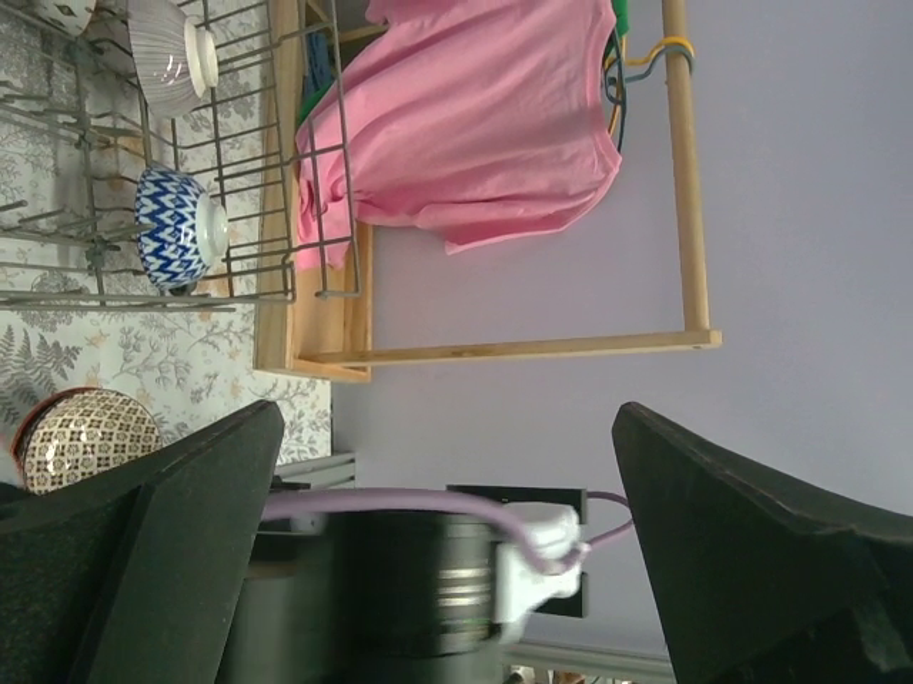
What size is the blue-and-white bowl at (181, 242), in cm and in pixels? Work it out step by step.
Real size: about 10.5 cm
Opposite edges: (177, 171), (187, 284)
Size in the image = sqrt((187 - 177)^2 + (284 - 171)^2) = 113 px
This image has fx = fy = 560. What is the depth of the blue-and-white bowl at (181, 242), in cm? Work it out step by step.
Depth = focal length * real size / size in the image = 560 * 10.5 / 113 = 52.0 cm
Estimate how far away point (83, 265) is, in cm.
53.0
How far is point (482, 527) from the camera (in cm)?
23.2
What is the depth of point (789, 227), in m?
0.768
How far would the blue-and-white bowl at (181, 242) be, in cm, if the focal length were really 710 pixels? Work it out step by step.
Depth = focal length * real size / size in the image = 710 * 10.5 / 113 = 66.0 cm
